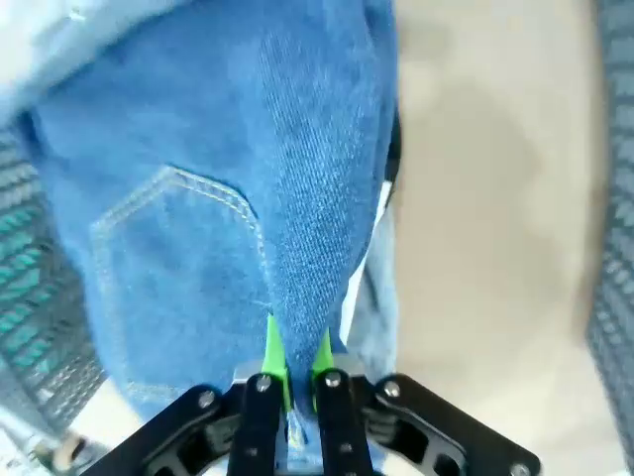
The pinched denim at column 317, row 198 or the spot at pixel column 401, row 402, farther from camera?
the pinched denim at column 317, row 198

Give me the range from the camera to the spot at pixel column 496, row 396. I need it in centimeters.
24.3 cm

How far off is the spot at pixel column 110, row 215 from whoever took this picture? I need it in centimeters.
17.1 cm

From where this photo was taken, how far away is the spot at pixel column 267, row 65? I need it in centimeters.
11.7 cm

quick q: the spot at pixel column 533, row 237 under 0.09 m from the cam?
nope

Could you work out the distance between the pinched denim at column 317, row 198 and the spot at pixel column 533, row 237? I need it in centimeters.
15.0 cm

